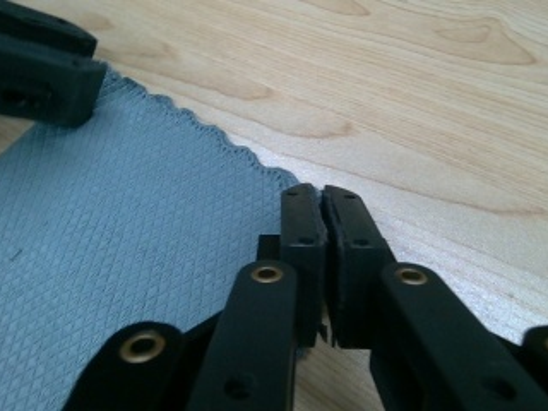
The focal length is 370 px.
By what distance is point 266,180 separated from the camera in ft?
0.350

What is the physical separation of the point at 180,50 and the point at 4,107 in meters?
0.067

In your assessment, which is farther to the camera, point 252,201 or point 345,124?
point 345,124

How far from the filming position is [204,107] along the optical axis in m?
0.140

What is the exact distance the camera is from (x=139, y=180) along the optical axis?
0.110 metres

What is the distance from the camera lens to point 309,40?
15.0cm

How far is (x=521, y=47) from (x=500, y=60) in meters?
0.012

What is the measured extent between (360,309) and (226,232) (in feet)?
0.136

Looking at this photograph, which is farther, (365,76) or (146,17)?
(146,17)

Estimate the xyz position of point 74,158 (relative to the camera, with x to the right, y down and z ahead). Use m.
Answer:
(-0.063, -0.015, 0.119)

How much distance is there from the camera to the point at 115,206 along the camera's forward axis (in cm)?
10.6

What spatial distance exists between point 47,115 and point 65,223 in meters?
0.044

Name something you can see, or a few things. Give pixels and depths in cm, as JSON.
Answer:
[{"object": "grey cloth", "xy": [95, 249], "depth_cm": 10.1}]

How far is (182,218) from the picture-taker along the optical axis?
10.3 cm

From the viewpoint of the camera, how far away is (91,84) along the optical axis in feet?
0.406

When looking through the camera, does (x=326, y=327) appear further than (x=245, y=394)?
Yes

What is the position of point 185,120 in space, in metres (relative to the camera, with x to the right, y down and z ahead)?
(-0.029, -0.028, 0.124)

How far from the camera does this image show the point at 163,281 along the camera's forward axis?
0.313ft
